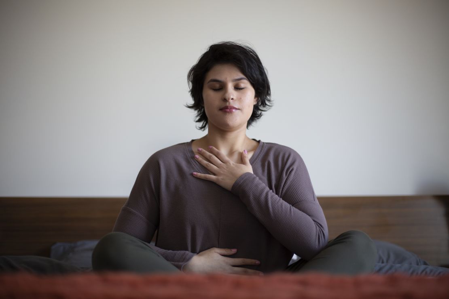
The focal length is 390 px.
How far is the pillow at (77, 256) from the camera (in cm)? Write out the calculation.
Endpoints: (49, 254), (92, 254)
Physical span ≈ 21.3 cm
Span in pixels = 92 - 49 = 43 px
Distance = focal length * physical span / span in pixels = 390 * 21.3 / 43 = 193.2 cm
